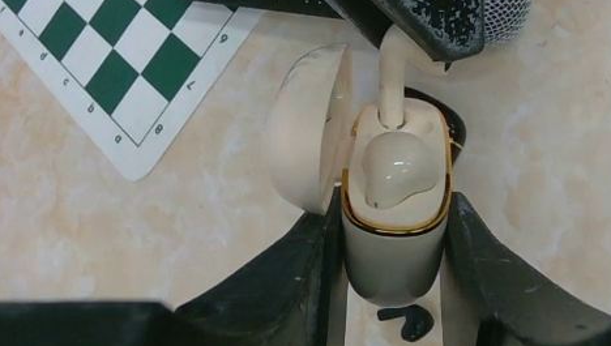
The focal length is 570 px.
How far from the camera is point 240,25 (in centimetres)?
37.4

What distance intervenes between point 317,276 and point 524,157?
0.210 m

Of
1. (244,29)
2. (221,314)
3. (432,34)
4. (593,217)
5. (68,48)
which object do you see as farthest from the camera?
(68,48)

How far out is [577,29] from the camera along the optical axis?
0.881ft

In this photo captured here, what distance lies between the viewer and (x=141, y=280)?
383mm

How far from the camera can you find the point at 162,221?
382 millimetres

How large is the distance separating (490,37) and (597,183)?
8.8 cm

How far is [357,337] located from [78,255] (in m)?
0.211

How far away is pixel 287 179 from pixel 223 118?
267mm

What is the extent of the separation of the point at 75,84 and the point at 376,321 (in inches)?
11.34

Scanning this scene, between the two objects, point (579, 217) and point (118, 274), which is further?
point (118, 274)

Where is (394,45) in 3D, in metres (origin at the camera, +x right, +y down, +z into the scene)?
(0.020, -0.029, 0.126)

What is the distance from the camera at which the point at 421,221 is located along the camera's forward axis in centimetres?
10.7

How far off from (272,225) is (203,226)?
5.0 centimetres

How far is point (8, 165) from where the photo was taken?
0.464 metres

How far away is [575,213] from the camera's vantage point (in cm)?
25.9

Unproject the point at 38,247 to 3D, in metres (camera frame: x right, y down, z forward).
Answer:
(-0.185, 0.051, 0.434)

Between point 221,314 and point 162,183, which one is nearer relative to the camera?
point 221,314

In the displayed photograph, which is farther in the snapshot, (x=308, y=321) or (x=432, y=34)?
(x=432, y=34)

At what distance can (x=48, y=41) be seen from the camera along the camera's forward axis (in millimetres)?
463

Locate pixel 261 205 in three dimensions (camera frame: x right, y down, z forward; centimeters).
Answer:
(-2.5, 1.9, 34.7)

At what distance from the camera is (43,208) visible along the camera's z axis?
437 mm

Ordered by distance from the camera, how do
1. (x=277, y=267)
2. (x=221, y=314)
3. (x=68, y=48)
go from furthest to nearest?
(x=68, y=48) > (x=277, y=267) > (x=221, y=314)
